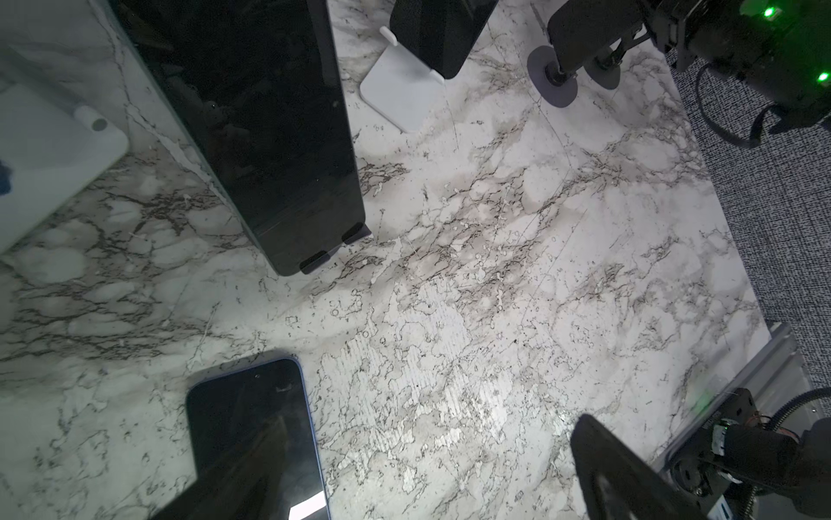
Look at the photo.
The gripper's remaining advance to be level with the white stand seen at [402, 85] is 11 in.
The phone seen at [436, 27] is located 11 in from the end effector's fingertips.
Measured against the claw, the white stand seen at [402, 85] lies left.
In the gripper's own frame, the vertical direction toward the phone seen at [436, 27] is up.
